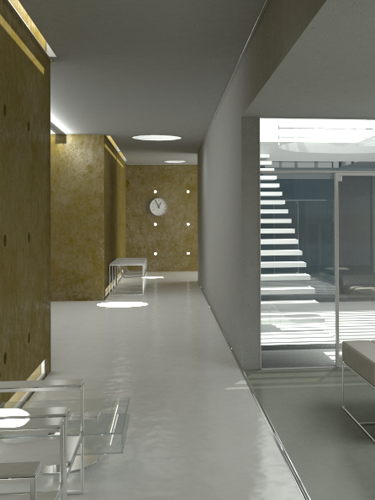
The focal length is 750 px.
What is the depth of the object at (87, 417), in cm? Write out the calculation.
Edges: (68, 416), (100, 415)
Actual size ≈ 20.4 cm
Size in the image = √((100 - 68)² + (416 - 415)²) = 32 px
Depth = focal length × actual size / size in the image = 750 × 20.4 / 32 = 478.1 cm
